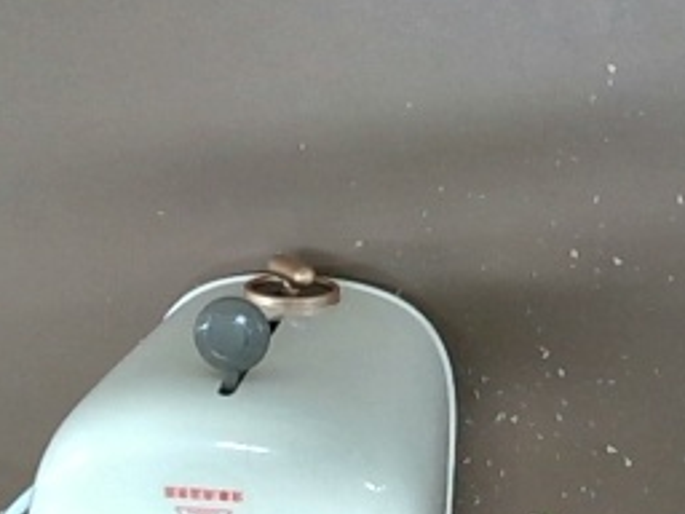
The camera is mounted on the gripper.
more distant: the spot at (100, 451) or the spot at (373, 62): the spot at (373, 62)
